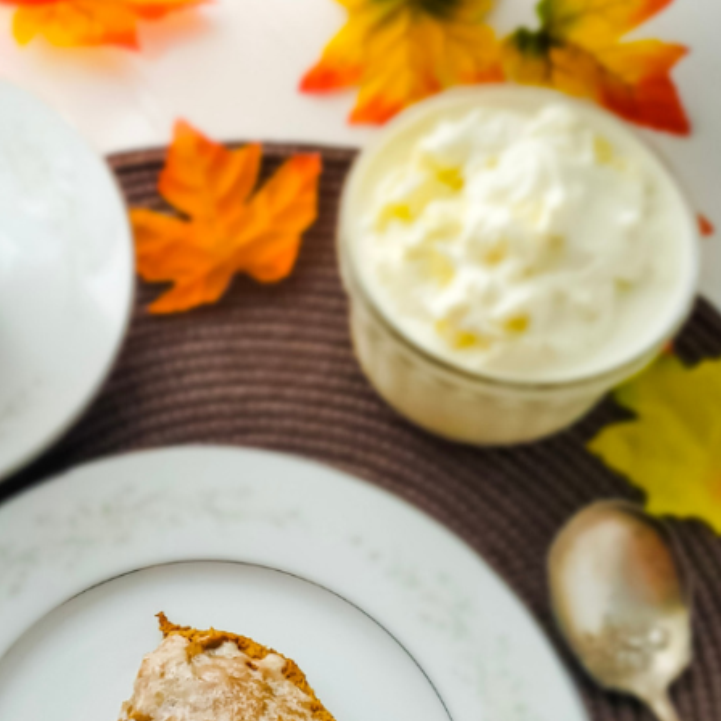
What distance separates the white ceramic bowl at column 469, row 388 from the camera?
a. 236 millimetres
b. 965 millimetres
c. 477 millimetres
c. 477 millimetres
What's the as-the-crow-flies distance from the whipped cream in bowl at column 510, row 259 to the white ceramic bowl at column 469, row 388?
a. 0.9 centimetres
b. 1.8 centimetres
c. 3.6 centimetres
c. 3.6 centimetres
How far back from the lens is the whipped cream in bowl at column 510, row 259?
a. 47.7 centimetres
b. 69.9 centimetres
a. 47.7 centimetres
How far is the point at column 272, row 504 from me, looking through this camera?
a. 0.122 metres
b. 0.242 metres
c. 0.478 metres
c. 0.478 metres
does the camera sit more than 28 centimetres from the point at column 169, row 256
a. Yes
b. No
a. Yes
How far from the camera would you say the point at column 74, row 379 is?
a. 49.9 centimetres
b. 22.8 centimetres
a. 49.9 centimetres
